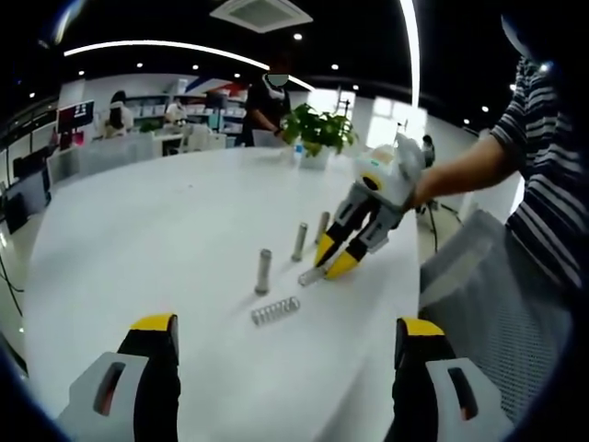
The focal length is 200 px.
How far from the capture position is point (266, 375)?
0.133 metres

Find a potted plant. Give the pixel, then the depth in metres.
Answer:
[317,133], 0.855 metres

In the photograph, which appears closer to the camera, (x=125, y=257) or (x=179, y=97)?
(x=125, y=257)

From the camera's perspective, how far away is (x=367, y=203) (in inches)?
9.82

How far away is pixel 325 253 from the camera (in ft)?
0.858

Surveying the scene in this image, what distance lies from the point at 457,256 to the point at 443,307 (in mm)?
95

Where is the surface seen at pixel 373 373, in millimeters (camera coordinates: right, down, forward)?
(79, 143, 140)

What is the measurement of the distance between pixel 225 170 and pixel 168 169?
9.34 inches

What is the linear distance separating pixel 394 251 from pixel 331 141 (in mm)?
687

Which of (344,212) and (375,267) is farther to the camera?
(375,267)

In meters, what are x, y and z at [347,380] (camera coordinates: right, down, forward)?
(0.051, 0.141, 0.134)

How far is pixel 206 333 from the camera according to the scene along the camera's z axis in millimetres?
158

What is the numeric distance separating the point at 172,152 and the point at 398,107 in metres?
4.777

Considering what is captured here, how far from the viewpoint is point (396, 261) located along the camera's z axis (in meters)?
0.321

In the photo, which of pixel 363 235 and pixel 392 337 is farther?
pixel 363 235

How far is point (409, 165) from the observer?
168 mm

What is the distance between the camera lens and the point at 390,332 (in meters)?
0.185

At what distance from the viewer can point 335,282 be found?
0.257m
